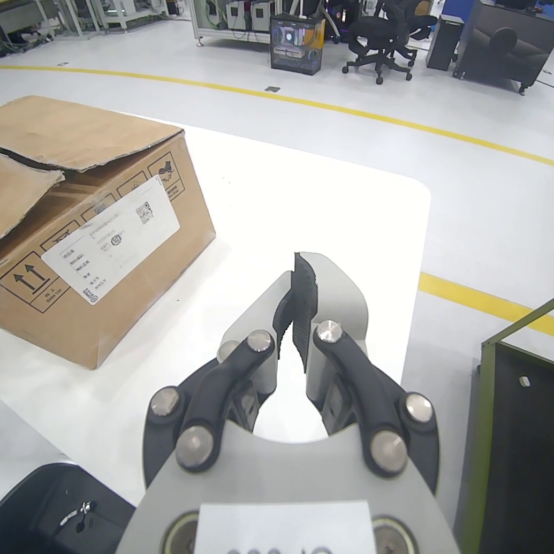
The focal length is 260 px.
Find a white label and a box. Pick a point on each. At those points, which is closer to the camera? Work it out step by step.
White label: pixel (99, 253), depth ≈ 24.5 cm
Box: pixel (91, 193), depth ≈ 21.9 cm
Depths: 21.9 < 24.5
Answer: box
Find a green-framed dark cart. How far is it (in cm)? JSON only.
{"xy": [536, 497], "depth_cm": 59.6}
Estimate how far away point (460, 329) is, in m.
0.996
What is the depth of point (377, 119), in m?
1.969
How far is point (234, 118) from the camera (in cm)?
191.4
